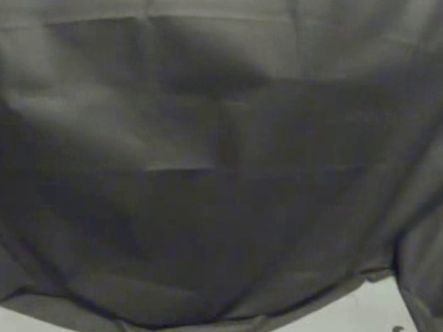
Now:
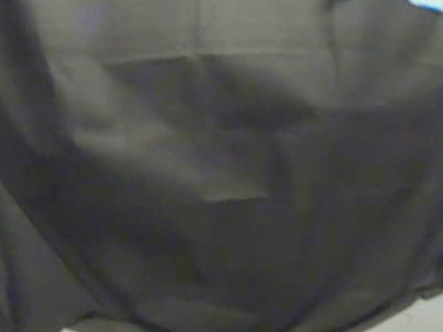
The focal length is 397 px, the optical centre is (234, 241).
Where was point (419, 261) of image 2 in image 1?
[368, 242]
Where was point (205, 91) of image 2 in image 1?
[152, 54]
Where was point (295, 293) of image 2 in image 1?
[236, 273]
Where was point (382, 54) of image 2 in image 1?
[346, 26]
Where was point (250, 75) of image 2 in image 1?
[202, 39]
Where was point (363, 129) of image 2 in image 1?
[319, 102]
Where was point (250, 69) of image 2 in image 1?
[202, 32]
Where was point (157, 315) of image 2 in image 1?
[92, 292]
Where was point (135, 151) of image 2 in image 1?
[73, 117]
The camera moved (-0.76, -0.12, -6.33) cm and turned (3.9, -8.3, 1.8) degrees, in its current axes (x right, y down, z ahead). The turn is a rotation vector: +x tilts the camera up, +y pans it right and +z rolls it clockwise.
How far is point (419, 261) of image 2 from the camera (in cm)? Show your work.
Match in image 1: (368, 242)
Lens distortion: too large to triangulate
Estimated depth ≈ 118.4 cm
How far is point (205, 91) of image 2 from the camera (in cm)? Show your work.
Match in image 1: (152, 54)
Lens distortion: too large to triangulate
Estimated depth ≈ 86.7 cm
